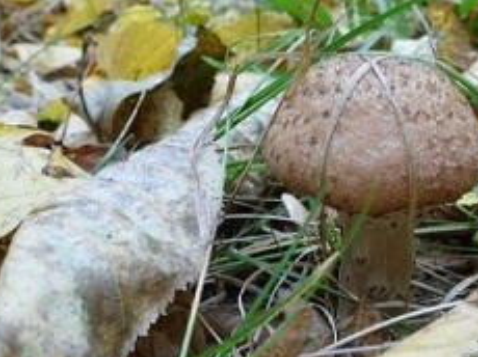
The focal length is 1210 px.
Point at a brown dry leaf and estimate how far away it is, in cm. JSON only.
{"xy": [92, 277], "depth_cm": 20.7}
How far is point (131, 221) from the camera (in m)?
0.221
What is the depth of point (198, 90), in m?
0.311
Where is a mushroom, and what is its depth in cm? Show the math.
Position in the image: (377, 156)
Opposite edges: (362, 55), (395, 297)
Apparent span = sqrt((395 - 362)**2 + (297 - 55)**2) = 244 px
Physical span ~ 4.8 cm
Distance = focal length * physical span / apparent span = 1210 * 4.8 / 244 = 23.8 cm
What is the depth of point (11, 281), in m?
0.200
